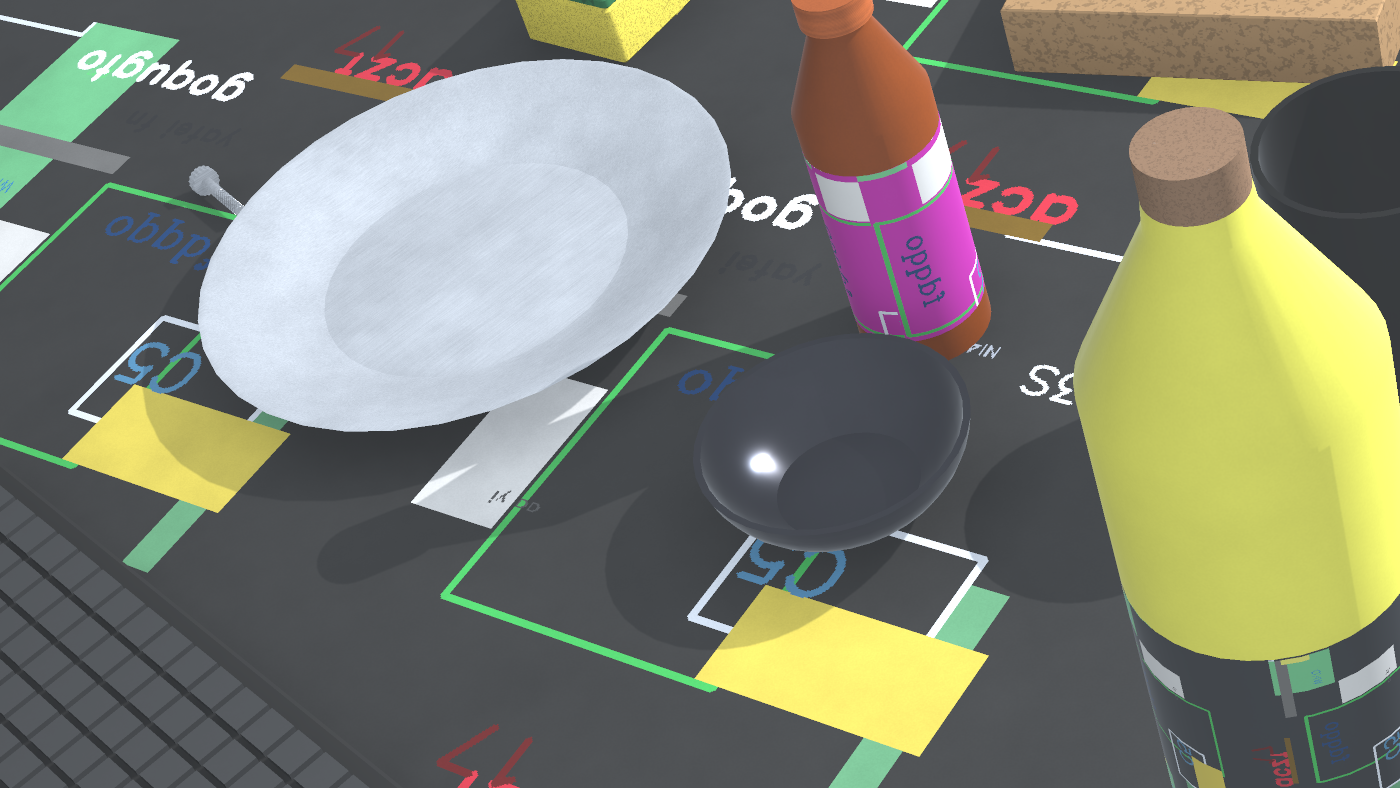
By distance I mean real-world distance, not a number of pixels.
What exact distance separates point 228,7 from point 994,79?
18.35 inches

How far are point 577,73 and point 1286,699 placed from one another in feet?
2.09

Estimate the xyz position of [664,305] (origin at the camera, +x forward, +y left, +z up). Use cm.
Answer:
(119.4, 1.5, 3.8)

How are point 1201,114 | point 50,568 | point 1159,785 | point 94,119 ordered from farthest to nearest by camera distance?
point 94,119 → point 50,568 → point 1159,785 → point 1201,114

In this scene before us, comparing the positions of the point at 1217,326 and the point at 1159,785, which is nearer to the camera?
the point at 1217,326

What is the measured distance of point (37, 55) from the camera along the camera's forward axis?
60.72 inches

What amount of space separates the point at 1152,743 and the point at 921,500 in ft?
0.45

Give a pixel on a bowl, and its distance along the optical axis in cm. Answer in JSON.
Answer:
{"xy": [834, 441], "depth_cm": 113.3}

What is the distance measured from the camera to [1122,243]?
1180mm

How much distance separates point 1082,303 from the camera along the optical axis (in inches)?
45.63

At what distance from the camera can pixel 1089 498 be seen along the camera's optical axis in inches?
42.38

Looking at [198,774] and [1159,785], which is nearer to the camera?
[1159,785]

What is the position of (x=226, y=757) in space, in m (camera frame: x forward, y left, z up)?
(1.077, 0.184, -0.141)

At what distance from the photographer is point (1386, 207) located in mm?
1087

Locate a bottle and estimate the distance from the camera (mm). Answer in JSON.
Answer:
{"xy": [1247, 477], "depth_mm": 744}

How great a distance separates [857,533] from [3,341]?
50.4 centimetres

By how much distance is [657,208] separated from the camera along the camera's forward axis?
1.27 m

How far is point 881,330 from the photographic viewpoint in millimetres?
1149

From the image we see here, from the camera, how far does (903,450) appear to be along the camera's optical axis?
1.12 m
